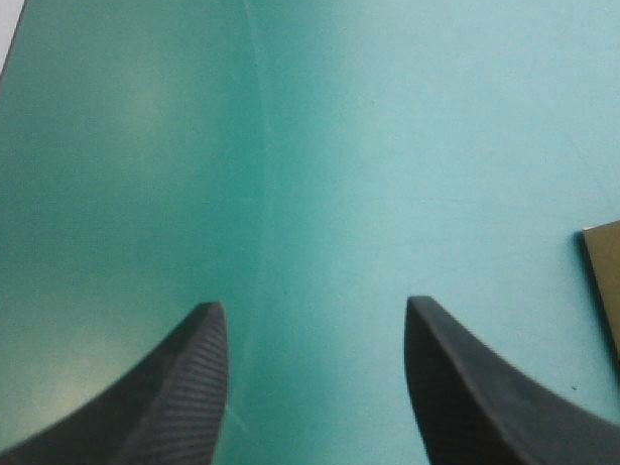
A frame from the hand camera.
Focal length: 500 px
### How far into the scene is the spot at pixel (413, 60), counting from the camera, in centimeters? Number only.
34.9

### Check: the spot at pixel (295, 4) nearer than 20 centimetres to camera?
No.

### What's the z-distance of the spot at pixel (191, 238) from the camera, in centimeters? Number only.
31.7

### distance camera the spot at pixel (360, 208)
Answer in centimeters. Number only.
32.2

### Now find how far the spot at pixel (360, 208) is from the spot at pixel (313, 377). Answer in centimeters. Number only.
10.8

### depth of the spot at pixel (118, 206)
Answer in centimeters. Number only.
32.3

